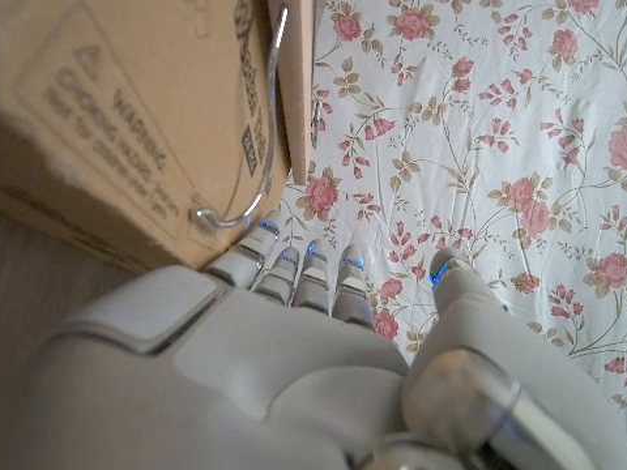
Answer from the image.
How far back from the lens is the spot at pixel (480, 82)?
Its depth is about 0.520 meters.

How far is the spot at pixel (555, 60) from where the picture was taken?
0.515 meters from the camera.

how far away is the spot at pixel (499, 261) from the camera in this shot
Around 0.503 meters.

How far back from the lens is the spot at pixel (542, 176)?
Around 0.506 meters.

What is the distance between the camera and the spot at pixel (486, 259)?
Roughly 0.504 meters.

